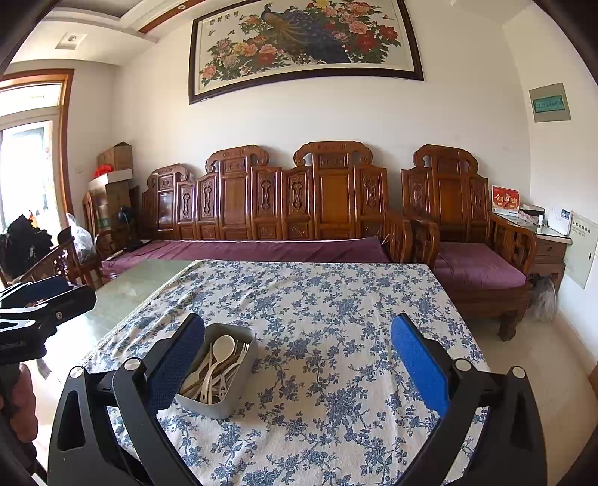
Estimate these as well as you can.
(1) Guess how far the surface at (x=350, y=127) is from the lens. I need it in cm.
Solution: 136.5 cm
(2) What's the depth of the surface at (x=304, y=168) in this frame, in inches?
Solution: 58.2 in
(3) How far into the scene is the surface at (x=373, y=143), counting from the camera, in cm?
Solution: 136.7 cm
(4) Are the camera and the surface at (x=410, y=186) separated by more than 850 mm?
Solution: Yes
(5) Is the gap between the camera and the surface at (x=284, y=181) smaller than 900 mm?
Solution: No
